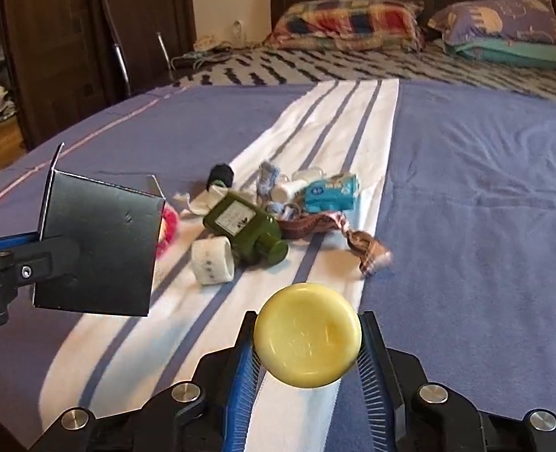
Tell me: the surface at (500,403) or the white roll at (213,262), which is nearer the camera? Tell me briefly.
Going with the surface at (500,403).
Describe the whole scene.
A pile of small items, including a green bottle, a teal box and a white roll, lies on a blue bedspread with white stripes. Pillows and a patterned cover are at the far end of the bed. Parts of a black gripper are visible at the left and along the bottom, with a round pale yellow disc in the middle.
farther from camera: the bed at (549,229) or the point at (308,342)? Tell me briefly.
I think the bed.
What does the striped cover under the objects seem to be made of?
It seems to be made of woven fabric.
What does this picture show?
It shows a robot gripper in front of a cluster of small objects on a blue and white striped bedspread.
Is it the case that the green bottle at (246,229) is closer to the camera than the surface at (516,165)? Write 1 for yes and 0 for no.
1
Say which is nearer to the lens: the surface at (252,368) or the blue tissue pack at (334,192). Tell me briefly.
Going with the surface at (252,368).
